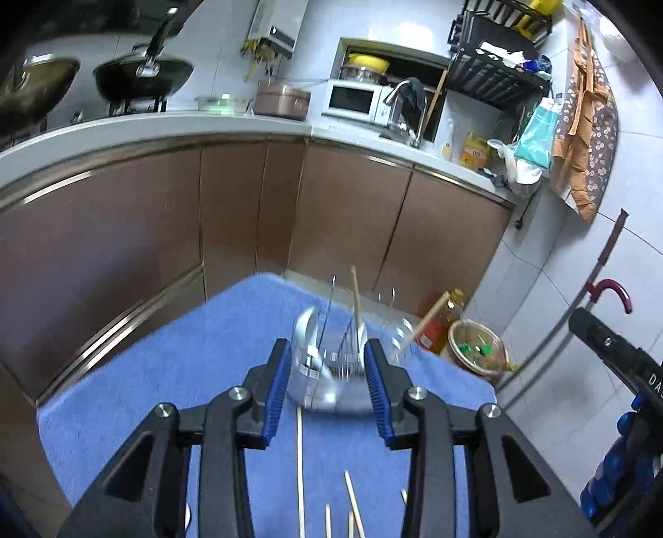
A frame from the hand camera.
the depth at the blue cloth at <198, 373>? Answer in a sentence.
I'd estimate 0.322m.
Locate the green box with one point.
I can't spot any green box.
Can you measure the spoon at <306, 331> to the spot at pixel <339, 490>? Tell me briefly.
0.206m or so.
